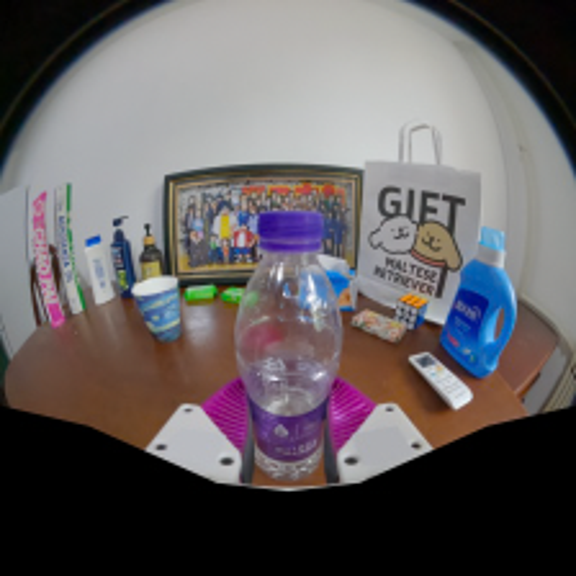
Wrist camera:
farther from camera: point (183, 186) or the blue cup @ (160, 307)?
Point (183, 186)

For this image, determine the depth of point (405, 376).
11.4 inches

Guess how far point (417, 245) is from the lens.
16.6 inches

